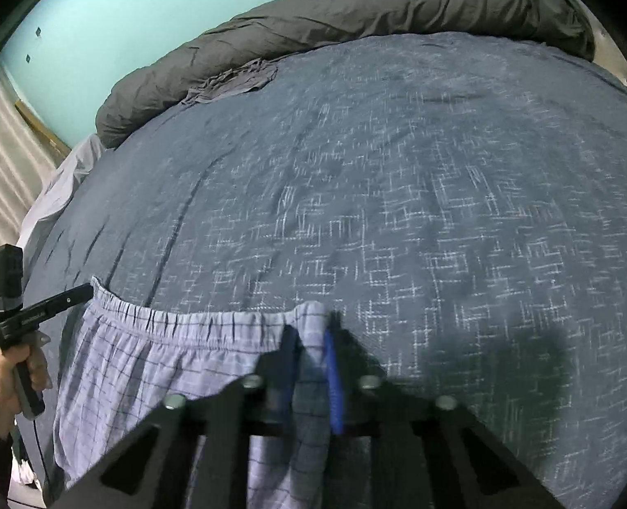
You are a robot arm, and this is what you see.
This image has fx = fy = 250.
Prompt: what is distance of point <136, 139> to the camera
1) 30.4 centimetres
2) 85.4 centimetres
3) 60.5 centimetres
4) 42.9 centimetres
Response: 3) 60.5 centimetres

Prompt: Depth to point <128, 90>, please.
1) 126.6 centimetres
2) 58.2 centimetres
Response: 2) 58.2 centimetres

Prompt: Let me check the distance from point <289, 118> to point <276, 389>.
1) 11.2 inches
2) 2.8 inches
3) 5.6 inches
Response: 1) 11.2 inches

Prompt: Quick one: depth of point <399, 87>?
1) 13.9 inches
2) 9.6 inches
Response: 2) 9.6 inches

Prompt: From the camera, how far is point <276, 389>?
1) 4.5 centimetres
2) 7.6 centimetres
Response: 2) 7.6 centimetres

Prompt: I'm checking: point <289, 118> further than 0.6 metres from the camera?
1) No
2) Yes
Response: 1) No

